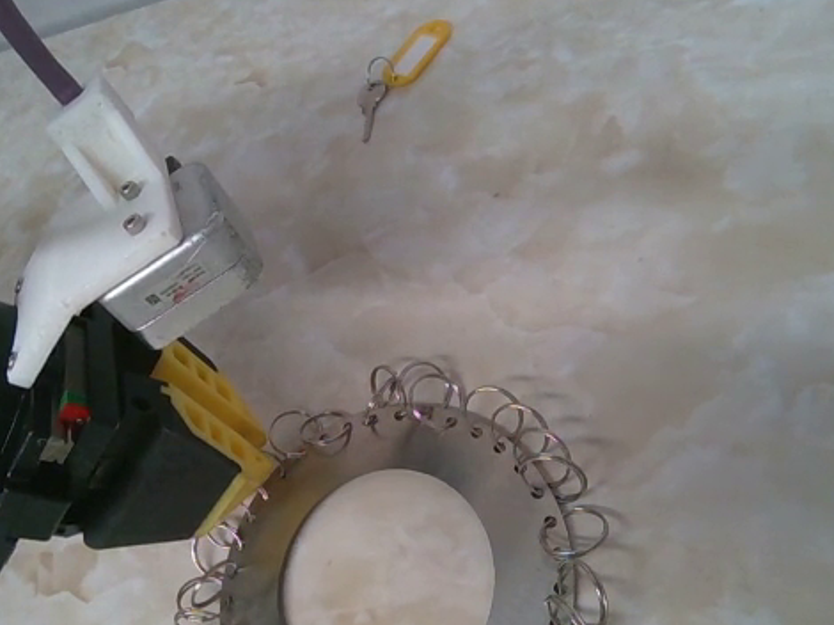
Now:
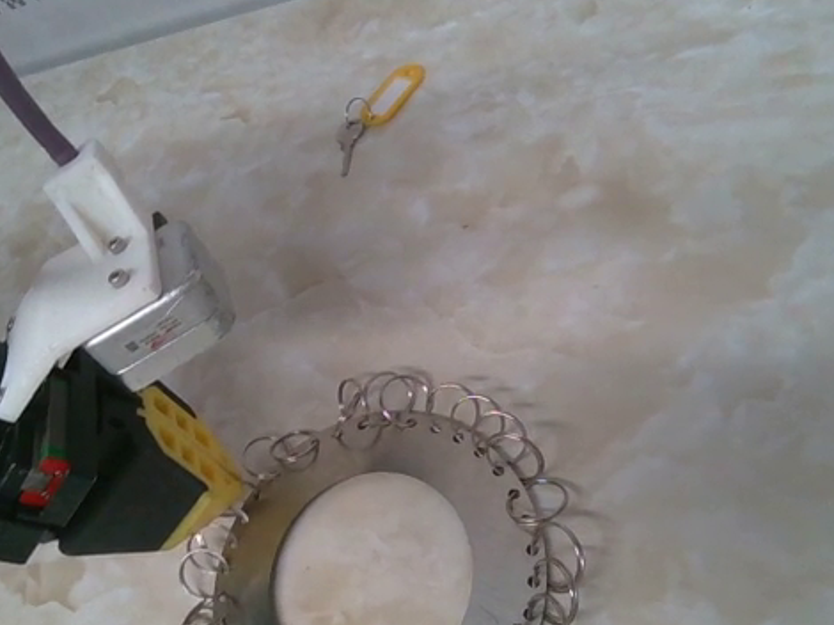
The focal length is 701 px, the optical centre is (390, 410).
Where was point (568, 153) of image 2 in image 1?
[609, 113]
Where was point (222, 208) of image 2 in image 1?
[237, 178]
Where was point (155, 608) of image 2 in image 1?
[169, 600]
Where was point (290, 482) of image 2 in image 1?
[315, 466]
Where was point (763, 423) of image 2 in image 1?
[831, 410]
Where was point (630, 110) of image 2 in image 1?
[678, 65]
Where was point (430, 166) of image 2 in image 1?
[458, 129]
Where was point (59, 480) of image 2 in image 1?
moved
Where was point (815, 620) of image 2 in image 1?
out of view
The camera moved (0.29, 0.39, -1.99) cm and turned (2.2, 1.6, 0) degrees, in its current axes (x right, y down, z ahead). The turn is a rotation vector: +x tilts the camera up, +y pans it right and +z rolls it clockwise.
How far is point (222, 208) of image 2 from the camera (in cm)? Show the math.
Same point in image 1: (237, 178)
Lens distortion: small
Corrected for the turn = (237, 178) rotated by (-2.2, -1.6, 0) degrees = (218, 206)
Disparity in x = 218 - 222 = -4 px, too small to triangulate
Depth ≈ 42.3 cm
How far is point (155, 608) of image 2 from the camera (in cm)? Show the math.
Same point in image 1: (169, 600)
Lens distortion: small
Corrected for the turn = (169, 600) rotated by (-2.2, -1.6, 0) degrees = (145, 631)
Disparity in y = 631 - 608 = 23 px
Pixels from centre = 631 - 410 = 221 px
Depth = (focal length * move down - pixels from centre * move ahead) / disparity = (701 * 0.39 - 221 * (-1.99)) / 23 = (273.39 - (-439.79)) / 23 = 713.18 / 23 = 31.0 cm
